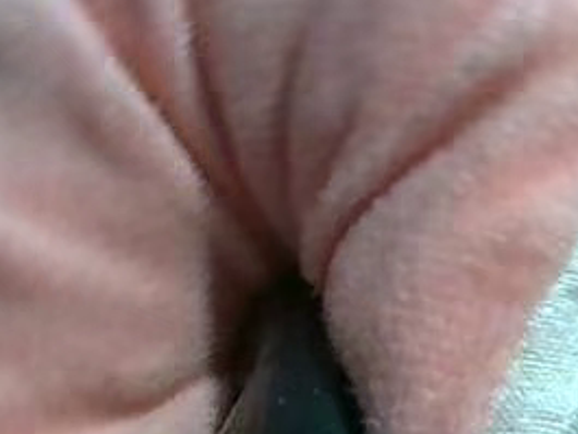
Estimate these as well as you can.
dist the spot at pixel (323, 35) to the fabric at (162, 179)? In millimetres, please. A rough figure will do. Write numbers in words. -> twenty-five millimetres
Need to know if the spot at pixel (136, 422) is further from the camera than the spot at pixel (566, 118). -> yes
Find the depth of the fabric at (162, 179). In millimetres, please. A rough figure will do. Write numbers in words. -> ninety-eight millimetres
Can you measure the spot at pixel (380, 105) to the spot at pixel (136, 422)? In millimetres, please. A rough figure will do. Write numbers in words. -> forty-five millimetres
The spot at pixel (489, 75) — depth? In millimetres, please. A rough figure will do. Write numbers in words. -> seventy-three millimetres
what is distance of the spot at pixel (308, 369) to the camera
In millimetres, please. A rough figure will do. Write numbers in words. -> seventy-three millimetres
Estimate the distance from the camera to the spot at pixel (380, 105). In millimetres, please. A rough figure will do. Write numbers in words. -> seventy-eight millimetres
